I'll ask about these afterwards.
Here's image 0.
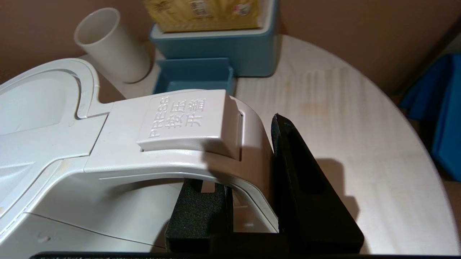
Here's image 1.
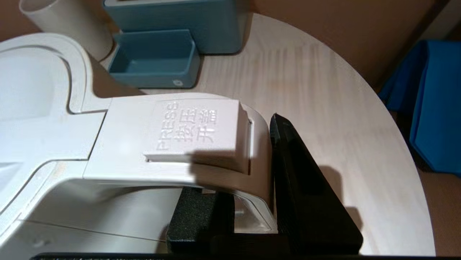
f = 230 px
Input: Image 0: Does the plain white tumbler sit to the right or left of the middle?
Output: left
